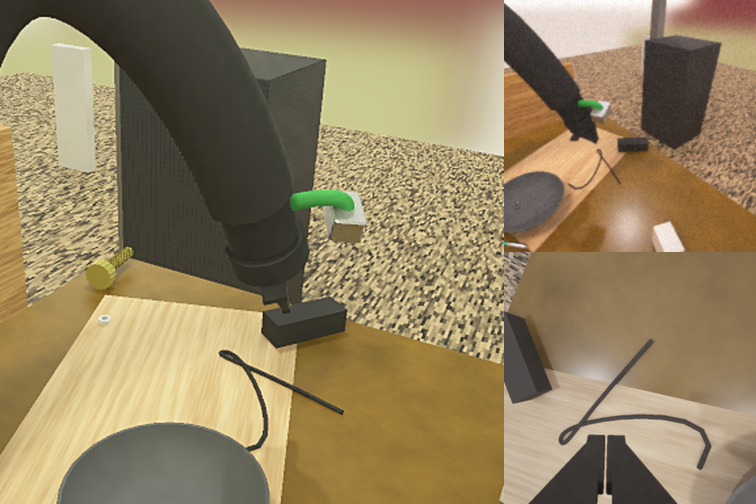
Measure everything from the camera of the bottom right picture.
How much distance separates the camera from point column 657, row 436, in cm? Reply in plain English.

Point column 657, row 436 is at a depth of 21.5 cm.

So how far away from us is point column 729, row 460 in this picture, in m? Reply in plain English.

Along the camera's viewing axis, point column 729, row 460 is 0.204 m out.

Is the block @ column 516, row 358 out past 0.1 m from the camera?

Yes.

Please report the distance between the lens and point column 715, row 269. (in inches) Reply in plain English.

The distance between the lens and point column 715, row 269 is 7.9 in.

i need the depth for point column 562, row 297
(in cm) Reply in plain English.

The camera is separated from point column 562, row 297 by 22.9 cm.

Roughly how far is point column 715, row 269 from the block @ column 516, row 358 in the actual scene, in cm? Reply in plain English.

The 3D distance between point column 715, row 269 and the block @ column 516, row 358 comes to 22.1 cm.

